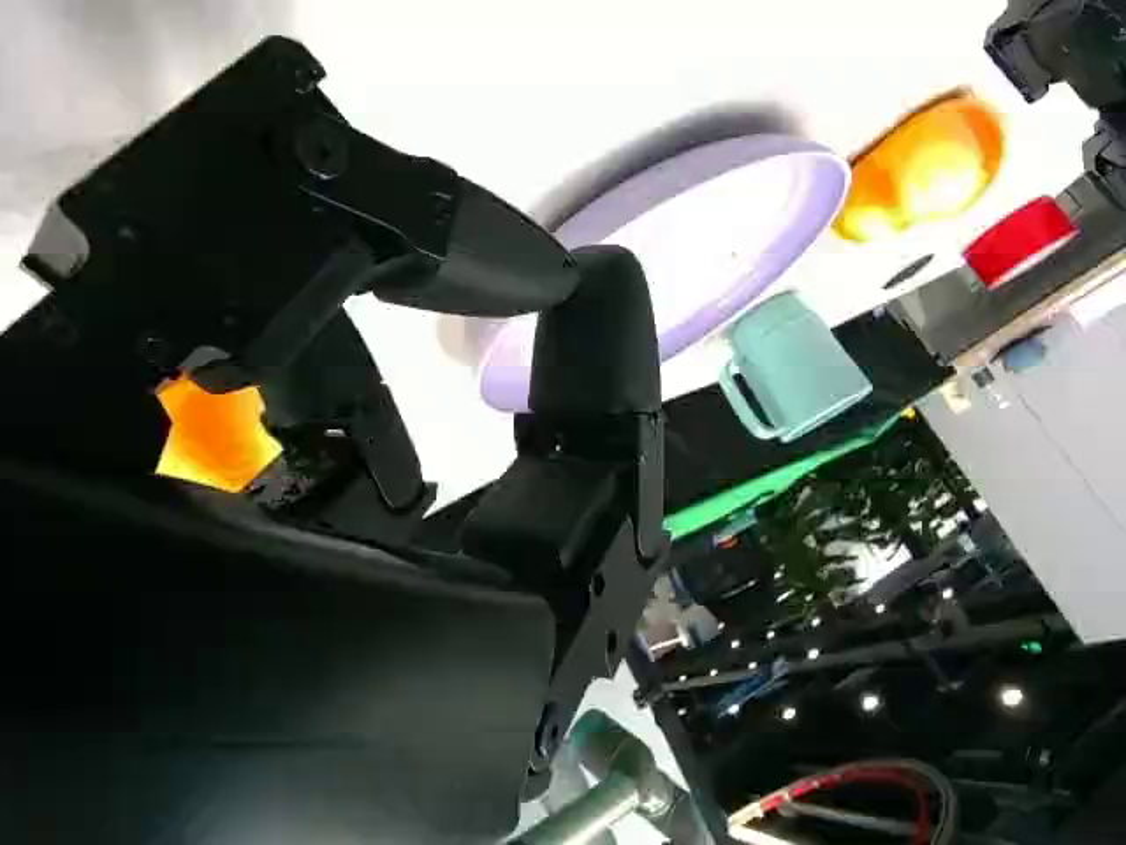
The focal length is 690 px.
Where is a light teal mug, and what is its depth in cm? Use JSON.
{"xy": [803, 379], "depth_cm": 49.8}
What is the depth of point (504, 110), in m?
0.194
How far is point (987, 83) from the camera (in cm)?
35.4
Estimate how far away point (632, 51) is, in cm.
19.9
